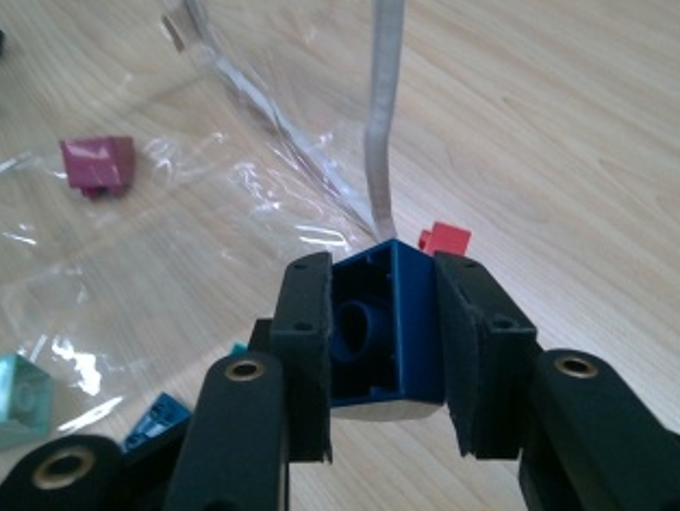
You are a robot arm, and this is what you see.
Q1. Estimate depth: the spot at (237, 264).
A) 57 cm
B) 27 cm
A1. B) 27 cm

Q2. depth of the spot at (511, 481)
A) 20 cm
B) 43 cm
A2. A) 20 cm

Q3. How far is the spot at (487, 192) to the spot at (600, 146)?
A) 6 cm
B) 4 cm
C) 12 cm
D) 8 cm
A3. D) 8 cm

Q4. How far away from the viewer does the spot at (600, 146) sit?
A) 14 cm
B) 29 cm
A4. B) 29 cm

